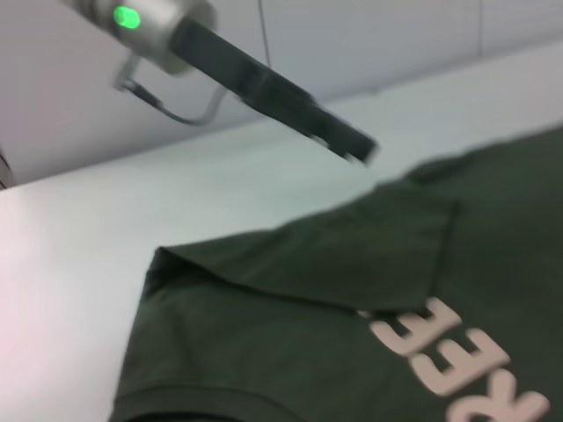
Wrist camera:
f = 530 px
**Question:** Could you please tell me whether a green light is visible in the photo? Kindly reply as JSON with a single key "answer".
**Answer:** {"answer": "yes"}

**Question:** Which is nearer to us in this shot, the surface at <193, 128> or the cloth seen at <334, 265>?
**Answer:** the cloth seen at <334, 265>

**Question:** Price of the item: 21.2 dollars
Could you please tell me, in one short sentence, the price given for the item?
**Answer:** The price given for the item is 21.2 dollars.

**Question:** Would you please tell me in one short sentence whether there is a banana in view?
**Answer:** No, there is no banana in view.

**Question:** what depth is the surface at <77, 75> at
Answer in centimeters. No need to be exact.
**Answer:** approximately 75cm

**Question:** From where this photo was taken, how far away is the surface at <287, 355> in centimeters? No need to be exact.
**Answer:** approximately 37cm

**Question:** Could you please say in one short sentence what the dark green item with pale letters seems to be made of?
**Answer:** It seems to be made of fabric.

